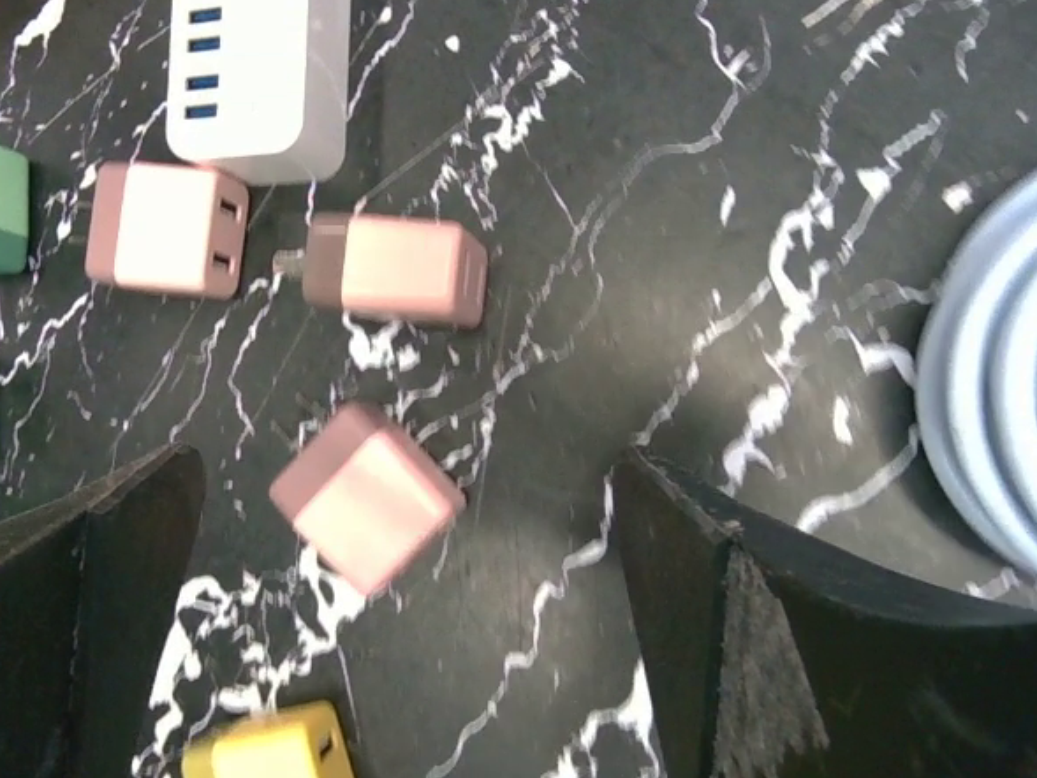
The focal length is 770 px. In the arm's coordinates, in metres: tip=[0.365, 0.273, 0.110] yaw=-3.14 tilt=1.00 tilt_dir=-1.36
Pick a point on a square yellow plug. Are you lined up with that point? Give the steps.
Square yellow plug: at (279, 748)
Spot straight below the gripper: (506, 452)
Offset right in the image ~ -0.067 m
Offset up in the image ~ -0.089 m
Image right, in the arm's axes = (cos(yaw), sin(yaw)) = (cos(-3.14), sin(-3.14)) = (-1.000, -0.002)
Image up, in the arm's axes = (-sin(yaw), cos(yaw)) = (0.002, -1.000)
Move = offset right * image right + offset up * image up = -0.067 * (-1.000, -0.002) + (-0.089) * (0.002, -1.000) = (0.067, 0.089) m
New position = tip + move = (0.365, 0.273) + (0.067, 0.089) = (0.432, 0.362) m
Length of the move = sqrt(0.067**2 + 0.089**2) = 0.111 m
Lined up (within 0.02 m)? 0.111 >= 0.02, so no
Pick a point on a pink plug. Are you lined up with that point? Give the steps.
Pink plug: at (367, 499)
Spot straight below the gripper: (506, 452)
Offset right in the image ~ -0.036 m
Offset up in the image ~ -0.013 m
Image right, in the arm's axes = (cos(yaw), sin(yaw)) = (cos(-3.14), sin(-3.14)) = (-1.000, -0.002)
Image up, in the arm's axes = (-sin(yaw), cos(yaw)) = (0.002, -1.000)
Move = offset right * image right + offset up * image up = -0.036 * (-1.000, -0.002) + (-0.013) * (0.002, -1.000) = (0.036, 0.013) m
New position = tip + move = (0.365, 0.273) + (0.036, 0.013) = (0.401, 0.286) m
Length of the move = sqrt(0.036**2 + 0.013**2) = 0.038 m
Lined up (within 0.02 m)? 0.038 >= 0.02, so no
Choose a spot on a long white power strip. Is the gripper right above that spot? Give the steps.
Long white power strip: at (257, 62)
Spot straight below the gripper: (506, 452)
Offset right in the image ~ -0.069 m
Offset up in the image ~ 0.120 m
Image right, in the arm's axes = (cos(yaw), sin(yaw)) = (cos(-3.14), sin(-3.14)) = (-1.000, -0.002)
Image up, in the arm's axes = (-sin(yaw), cos(yaw)) = (0.002, -1.000)
Move = offset right * image right + offset up * image up = -0.069 * (-1.000, -0.002) + 0.120 * (0.002, -1.000) = (0.069, -0.120) m
New position = tip + move = (0.365, 0.273) + (0.069, -0.120) = (0.434, 0.153) m
Length of the move = sqrt(0.069**2 + (-0.120)**2) = 0.138 m
Lined up (within 0.02 m)? 0.138 >= 0.02, so no
